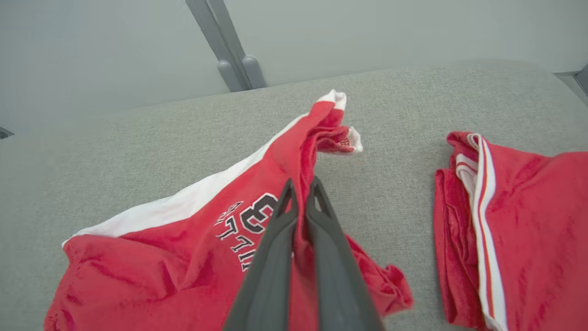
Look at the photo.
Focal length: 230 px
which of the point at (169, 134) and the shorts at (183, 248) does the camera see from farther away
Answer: point at (169, 134)
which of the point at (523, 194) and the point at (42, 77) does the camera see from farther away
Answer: point at (42, 77)
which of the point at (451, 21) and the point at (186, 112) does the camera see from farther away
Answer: point at (451, 21)
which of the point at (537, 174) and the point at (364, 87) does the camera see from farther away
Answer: point at (364, 87)
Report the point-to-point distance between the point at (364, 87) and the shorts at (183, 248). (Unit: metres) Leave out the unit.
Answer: 0.282
